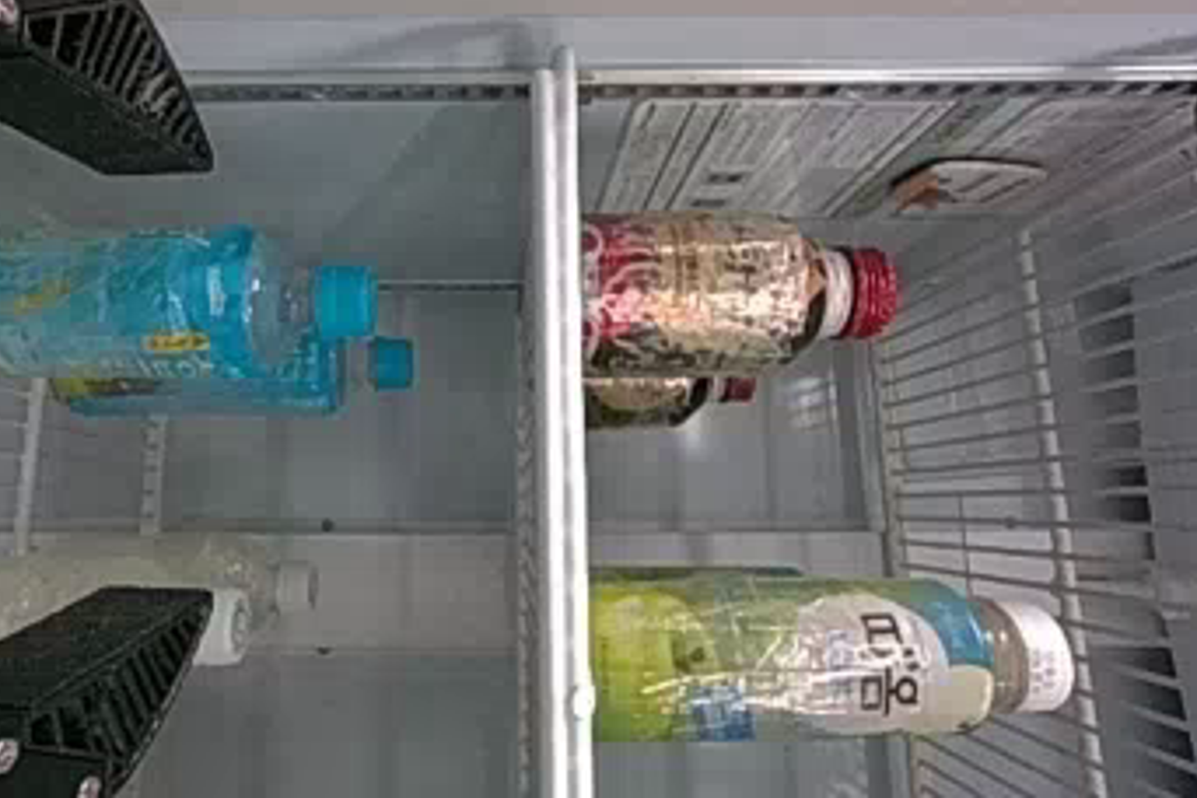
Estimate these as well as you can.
Question: Trimming the picture from its left side, which would disappear sooner: the blue-capped bottle located at x=29, y=302 or the cap located at x=344, y=288?
Answer: The blue-capped bottle

Question: True or false: from the camera, it is false that the cap located at x=344, y=288 is right of the blue-capped bottle located at x=29, y=302?
Answer: False

